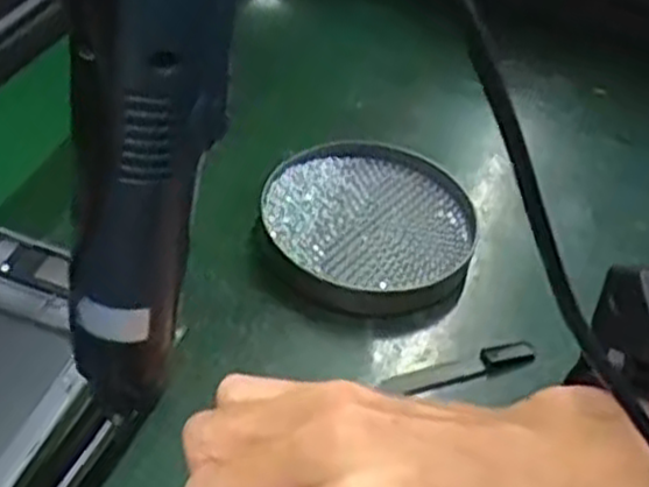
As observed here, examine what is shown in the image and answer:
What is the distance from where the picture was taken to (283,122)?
2.349ft

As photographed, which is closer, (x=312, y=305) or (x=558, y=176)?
(x=312, y=305)

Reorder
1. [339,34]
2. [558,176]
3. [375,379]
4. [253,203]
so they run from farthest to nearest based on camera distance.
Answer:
[339,34], [558,176], [253,203], [375,379]

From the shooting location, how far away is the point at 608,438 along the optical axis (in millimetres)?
297

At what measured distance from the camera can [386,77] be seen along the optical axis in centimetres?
64.5

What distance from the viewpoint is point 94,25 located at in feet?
0.650

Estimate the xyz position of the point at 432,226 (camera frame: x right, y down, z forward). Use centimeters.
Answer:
(5.9, -0.9, 48.4)

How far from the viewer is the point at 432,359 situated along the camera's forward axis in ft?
1.394

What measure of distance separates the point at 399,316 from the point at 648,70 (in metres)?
0.390

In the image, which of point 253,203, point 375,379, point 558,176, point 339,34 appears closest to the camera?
point 375,379

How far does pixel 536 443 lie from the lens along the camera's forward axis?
292 mm

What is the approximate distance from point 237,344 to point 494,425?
16.7 cm

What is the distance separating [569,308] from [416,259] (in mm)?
201

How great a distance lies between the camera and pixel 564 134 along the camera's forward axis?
0.571 meters

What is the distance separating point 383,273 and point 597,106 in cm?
23.7

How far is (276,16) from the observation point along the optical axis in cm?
67.4

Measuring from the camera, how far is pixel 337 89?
0.681 meters

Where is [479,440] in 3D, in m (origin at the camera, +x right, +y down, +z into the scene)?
(0.049, 0.063, 0.285)

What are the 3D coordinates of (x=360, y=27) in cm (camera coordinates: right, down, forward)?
(2.6, -15.7, 64.8)

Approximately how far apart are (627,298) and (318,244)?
200mm

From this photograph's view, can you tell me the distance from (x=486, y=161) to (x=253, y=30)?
241 millimetres

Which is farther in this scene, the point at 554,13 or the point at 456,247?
the point at 554,13

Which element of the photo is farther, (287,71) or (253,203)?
(287,71)
